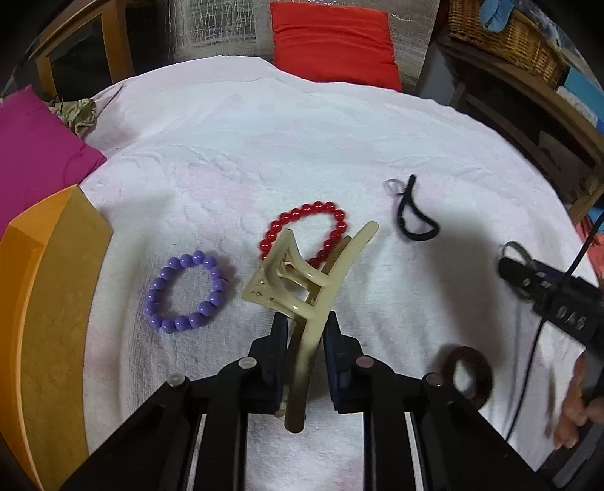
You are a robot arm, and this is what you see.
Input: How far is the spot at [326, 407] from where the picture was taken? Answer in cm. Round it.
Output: That's 11cm.
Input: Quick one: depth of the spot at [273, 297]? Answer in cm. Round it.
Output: It's about 10cm away.
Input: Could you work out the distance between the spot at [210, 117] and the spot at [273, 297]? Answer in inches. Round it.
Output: Around 14in.
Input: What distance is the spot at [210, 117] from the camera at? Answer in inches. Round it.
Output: Estimated at 12in.
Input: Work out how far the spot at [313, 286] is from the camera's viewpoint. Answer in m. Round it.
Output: The camera is 0.11m from the spot at [313, 286].
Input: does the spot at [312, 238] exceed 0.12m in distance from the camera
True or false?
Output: True.
